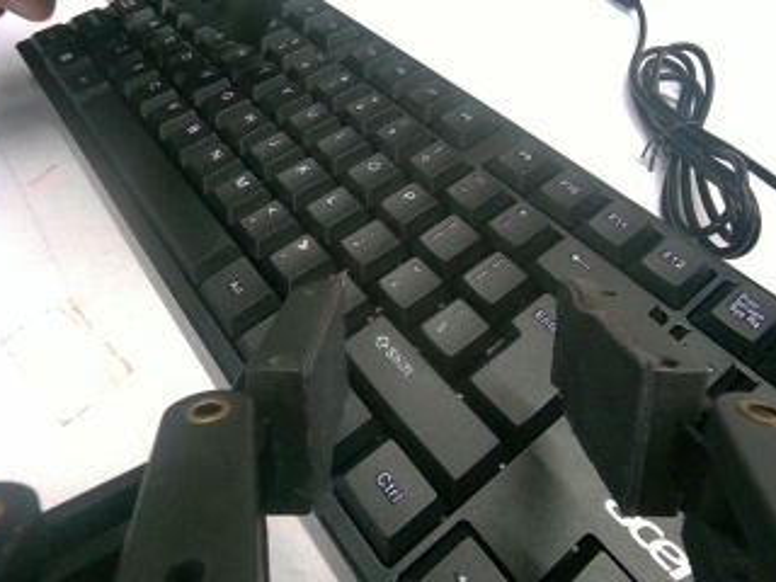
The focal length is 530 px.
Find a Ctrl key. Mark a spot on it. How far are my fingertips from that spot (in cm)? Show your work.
Where the fingertips would meet: pixel (445, 320), depth ~ 11.2 cm
Ctrl key: pixel (389, 498), depth ~ 11.6 cm
Ahead = object depth - fingertip depth = 11.6 - 11.2 = 0.4 cm
Right of the fingertips ~ -1.2 cm
Down from the fingertips ~ 3.9 cm
Total distance = sqrt(ahead**2 + right**2 + down**2) = sqrt(0.4**2 + (-1.2)**2 + 3.9**2) = 4.1 cm
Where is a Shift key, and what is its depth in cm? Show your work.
Pixel: (442, 435)
Edge pixels: (355, 334), (482, 481)
Apparent size = sqrt((482 - 355)**2 + (481 - 334)**2) = 194 px
Actual size ~ 4.8 cm
Distance = focal length * actual size / apparent size = 530 * 4.8 / 194 = 13.1 cm
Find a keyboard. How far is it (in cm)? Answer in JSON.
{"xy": [304, 163], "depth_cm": 17.9}
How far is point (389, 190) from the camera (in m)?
0.17
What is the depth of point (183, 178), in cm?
18.1
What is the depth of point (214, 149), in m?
0.19
